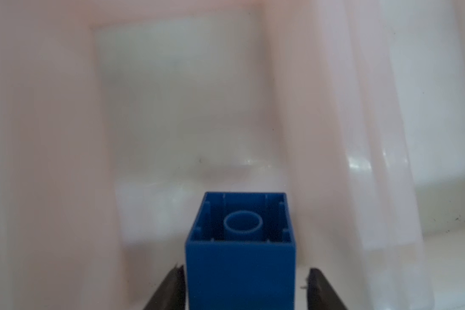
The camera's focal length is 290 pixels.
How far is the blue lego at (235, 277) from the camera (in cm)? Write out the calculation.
True size ~ 3.4 cm
Edges: (186, 277), (295, 278)
Apparent size = sqrt((295 - 186)**2 + (278 - 277)**2) = 109 px
Distance = focal length * true size / apparent size = 290 * 3.4 / 109 = 9.0 cm
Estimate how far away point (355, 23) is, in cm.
9.3
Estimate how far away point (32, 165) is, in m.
0.10
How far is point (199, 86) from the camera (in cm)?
16.4
